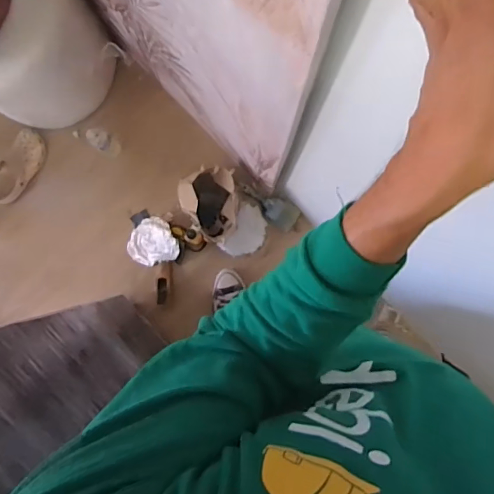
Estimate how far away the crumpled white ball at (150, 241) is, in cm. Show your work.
Opposite edges: (126, 244), (180, 244)
True size: about 17.0 cm
Size in the image = 180 - 126 = 54 px
Focal length: about 460 px
Distance from the camera = focal length * true size / size in the image = 460 * 17.0 / 54 = 144.8 cm
